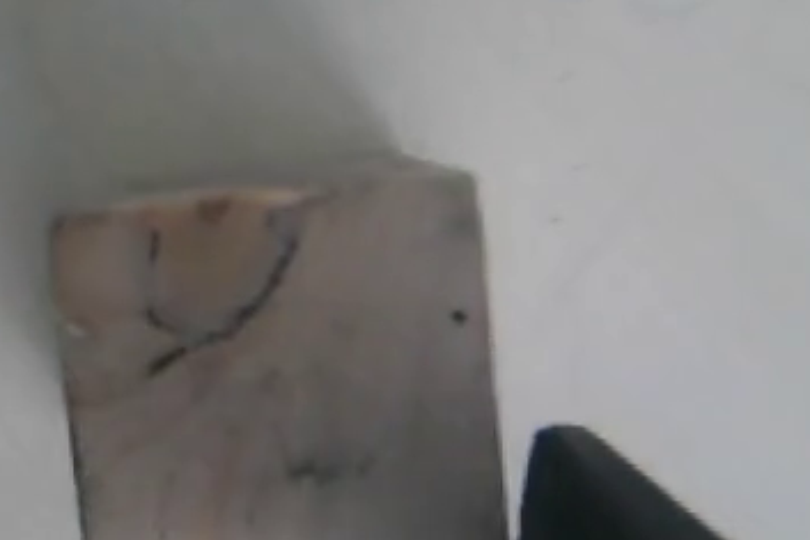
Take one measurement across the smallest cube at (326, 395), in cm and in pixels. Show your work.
Real size ≈ 3.8 cm
Edge pixels: (70, 428), (492, 375)
Size in pixels = √((492 − 70)² + (428 − 375)²) = 425 px
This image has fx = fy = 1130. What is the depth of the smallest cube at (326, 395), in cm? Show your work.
Distance from the camera = focal length × real size / size in pixels = 1130 × 3.8 / 425 = 10.1 cm
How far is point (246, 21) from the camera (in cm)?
13.3
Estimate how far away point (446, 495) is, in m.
0.102
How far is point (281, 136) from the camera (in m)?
0.135
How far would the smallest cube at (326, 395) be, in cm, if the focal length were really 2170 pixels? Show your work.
Distance from the camera = focal length × real size / size in pixels = 2170 × 3.8 / 425 = 19.4 cm
